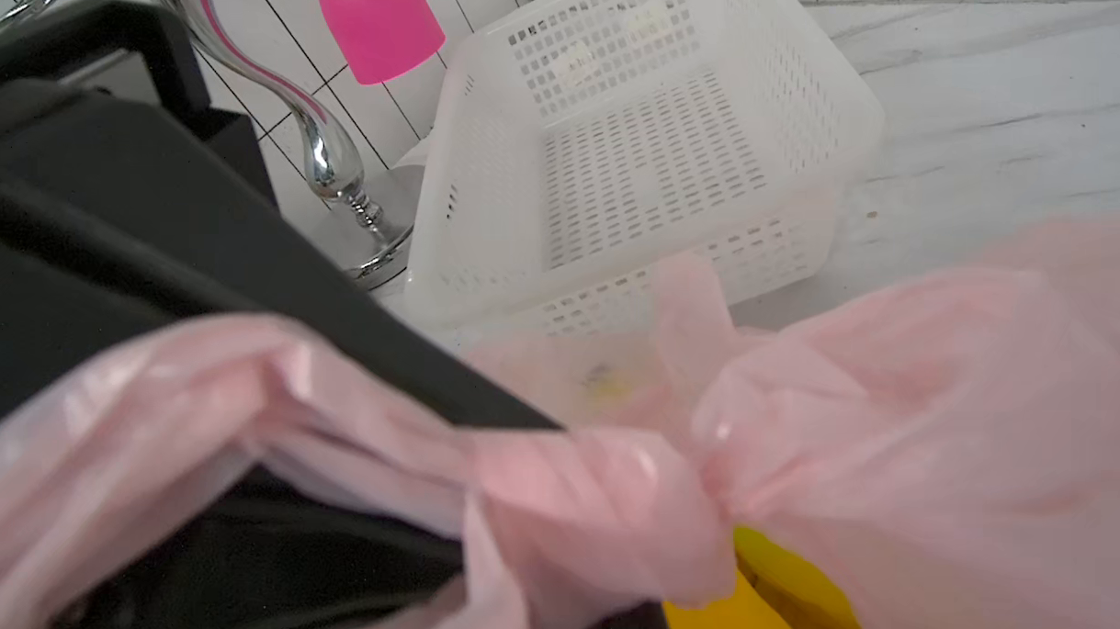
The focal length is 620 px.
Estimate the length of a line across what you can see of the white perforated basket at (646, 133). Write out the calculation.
Real span ≈ 27.8 cm
Opposite edges: (422, 184), (866, 85)
Apparent span = sqrt((866 - 422)^2 + (184 - 85)^2) = 455 px
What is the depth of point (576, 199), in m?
0.530
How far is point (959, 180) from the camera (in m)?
0.393
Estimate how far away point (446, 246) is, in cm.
37.9
